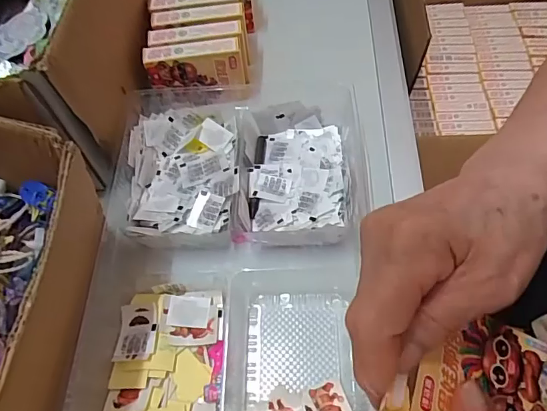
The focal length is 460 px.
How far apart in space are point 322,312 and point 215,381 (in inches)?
3.79

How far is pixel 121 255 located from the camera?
1.273ft

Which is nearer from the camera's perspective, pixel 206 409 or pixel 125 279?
pixel 206 409

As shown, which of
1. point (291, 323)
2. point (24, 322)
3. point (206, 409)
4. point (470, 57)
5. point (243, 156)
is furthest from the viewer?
point (470, 57)

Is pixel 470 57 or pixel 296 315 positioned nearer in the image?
pixel 296 315

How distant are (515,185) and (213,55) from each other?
303 mm

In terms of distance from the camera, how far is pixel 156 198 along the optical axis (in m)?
0.402

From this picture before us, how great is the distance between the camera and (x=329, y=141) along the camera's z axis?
0.425 metres

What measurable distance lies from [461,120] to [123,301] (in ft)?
2.045

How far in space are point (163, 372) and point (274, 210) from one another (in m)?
0.156

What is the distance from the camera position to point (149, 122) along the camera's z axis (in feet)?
1.388

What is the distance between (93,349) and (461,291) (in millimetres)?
276

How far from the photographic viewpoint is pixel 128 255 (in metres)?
0.387

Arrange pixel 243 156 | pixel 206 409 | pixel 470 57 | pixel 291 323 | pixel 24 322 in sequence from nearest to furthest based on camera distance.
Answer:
pixel 24 322, pixel 206 409, pixel 291 323, pixel 243 156, pixel 470 57

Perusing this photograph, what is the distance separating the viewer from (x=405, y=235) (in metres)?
0.192

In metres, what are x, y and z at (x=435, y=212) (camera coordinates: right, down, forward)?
(0.070, 0.003, 0.199)

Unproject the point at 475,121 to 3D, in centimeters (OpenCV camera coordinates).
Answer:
(33.3, -13.9, 75.8)

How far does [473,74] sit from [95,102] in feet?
2.203

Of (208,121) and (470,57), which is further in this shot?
(470,57)

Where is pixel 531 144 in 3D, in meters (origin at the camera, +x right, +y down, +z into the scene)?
(0.132, -0.031, 0.235)

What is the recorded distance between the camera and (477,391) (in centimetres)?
20.7

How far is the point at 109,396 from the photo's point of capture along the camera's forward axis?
0.333m

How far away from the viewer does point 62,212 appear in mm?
267
